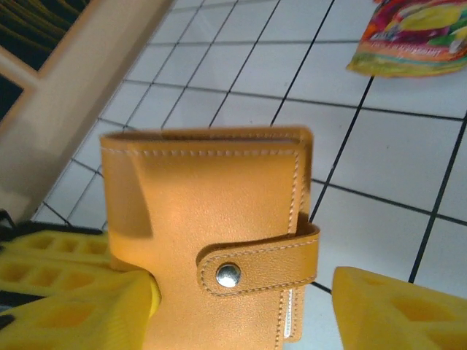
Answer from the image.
Describe the snack packet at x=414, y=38's position with the gripper's fingertips as the reference point: three values x, y, z in mm, camera axes x right, y down, z forward.
178, -173, 190
